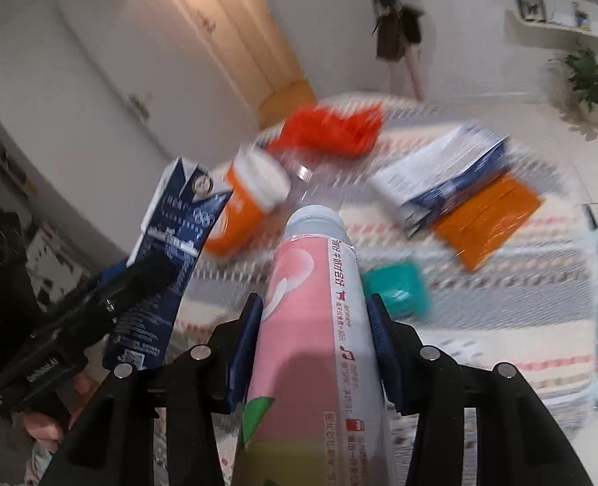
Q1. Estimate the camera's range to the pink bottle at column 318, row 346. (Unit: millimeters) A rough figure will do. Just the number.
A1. 80

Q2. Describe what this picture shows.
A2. A black gripper holds a pink bottle above a striped surface scattered with colourful packets and boxes, while another black gripper on the left holds a dark blue carton.

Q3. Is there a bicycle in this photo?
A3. No, there isn't.

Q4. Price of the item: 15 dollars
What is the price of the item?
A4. The price of the item is 15 dollars.

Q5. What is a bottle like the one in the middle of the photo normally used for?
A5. It is normally used for holding a liquid.

